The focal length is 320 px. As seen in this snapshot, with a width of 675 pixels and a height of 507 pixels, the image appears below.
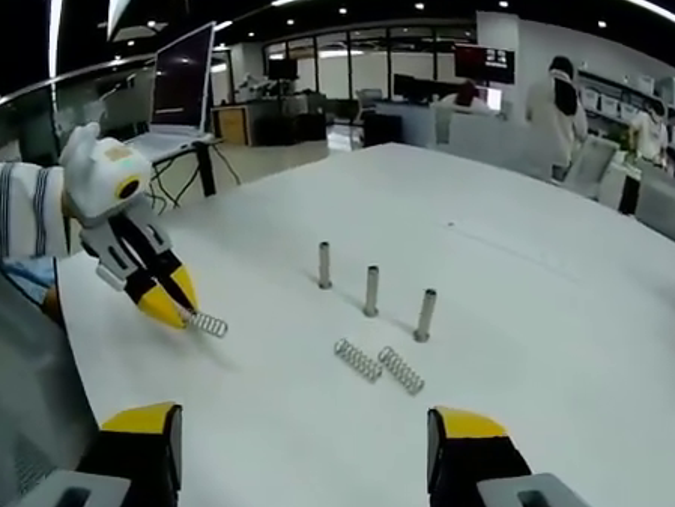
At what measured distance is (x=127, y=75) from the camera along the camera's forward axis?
4.248 meters

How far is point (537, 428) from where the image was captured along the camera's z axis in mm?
209

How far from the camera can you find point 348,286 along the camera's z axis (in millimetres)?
389

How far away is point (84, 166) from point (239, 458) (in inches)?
10.14

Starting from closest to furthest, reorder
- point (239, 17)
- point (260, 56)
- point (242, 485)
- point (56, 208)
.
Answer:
point (242, 485) < point (56, 208) < point (239, 17) < point (260, 56)

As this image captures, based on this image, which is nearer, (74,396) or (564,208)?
(74,396)

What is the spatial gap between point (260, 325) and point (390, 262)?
202mm

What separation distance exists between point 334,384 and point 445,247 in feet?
0.989

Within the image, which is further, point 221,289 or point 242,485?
point 221,289

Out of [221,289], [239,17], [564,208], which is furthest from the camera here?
[239,17]

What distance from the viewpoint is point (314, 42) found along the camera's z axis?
5093 millimetres

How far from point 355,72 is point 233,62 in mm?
2364

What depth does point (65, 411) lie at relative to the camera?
201 millimetres

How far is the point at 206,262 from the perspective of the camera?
43.4cm

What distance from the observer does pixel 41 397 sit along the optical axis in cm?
18.4

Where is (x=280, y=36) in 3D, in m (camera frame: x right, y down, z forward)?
(-0.970, -4.284, 5.137)

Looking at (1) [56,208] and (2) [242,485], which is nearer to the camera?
(2) [242,485]

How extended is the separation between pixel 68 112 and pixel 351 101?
5220 millimetres

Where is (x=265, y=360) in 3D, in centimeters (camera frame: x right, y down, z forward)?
(-6.7, 10.1, 28.4)

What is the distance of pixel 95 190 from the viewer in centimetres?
19.5

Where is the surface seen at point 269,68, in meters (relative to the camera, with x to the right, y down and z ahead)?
(-1.000, -3.022, 4.456)

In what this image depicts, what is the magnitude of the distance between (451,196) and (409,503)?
63.4cm

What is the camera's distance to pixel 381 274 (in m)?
0.413
